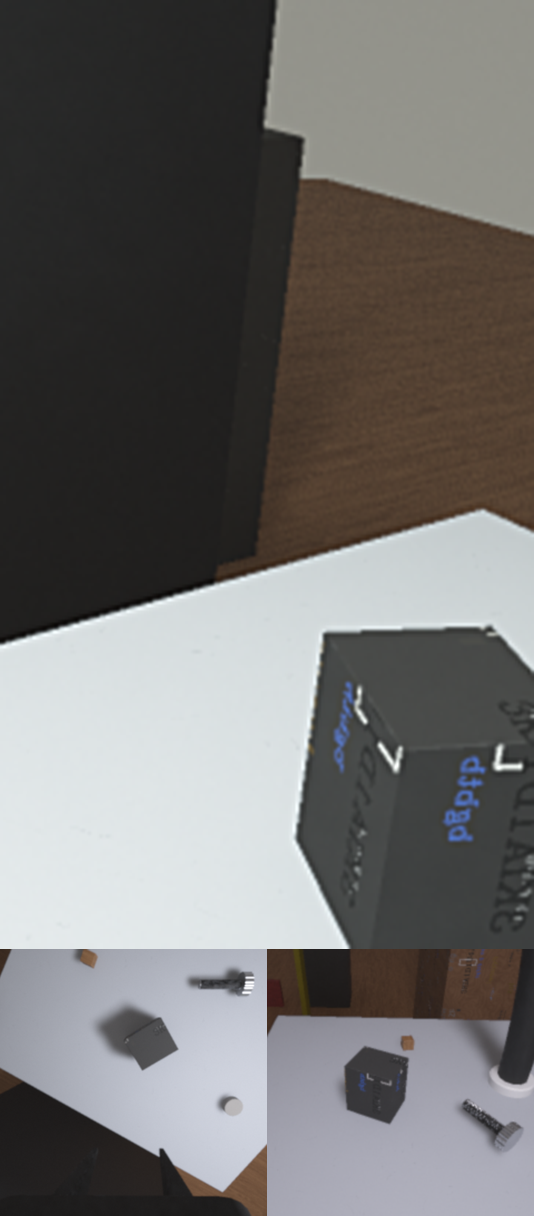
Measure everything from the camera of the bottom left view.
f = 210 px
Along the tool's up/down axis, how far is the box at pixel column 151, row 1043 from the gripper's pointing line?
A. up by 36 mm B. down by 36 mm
A.

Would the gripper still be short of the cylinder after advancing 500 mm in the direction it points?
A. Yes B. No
B.

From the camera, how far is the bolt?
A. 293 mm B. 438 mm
B.

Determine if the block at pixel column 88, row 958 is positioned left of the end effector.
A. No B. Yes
B.

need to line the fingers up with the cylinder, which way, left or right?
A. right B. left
A.

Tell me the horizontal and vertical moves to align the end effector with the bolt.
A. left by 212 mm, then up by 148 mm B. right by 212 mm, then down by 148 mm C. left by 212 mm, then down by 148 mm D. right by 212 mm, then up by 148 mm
D.

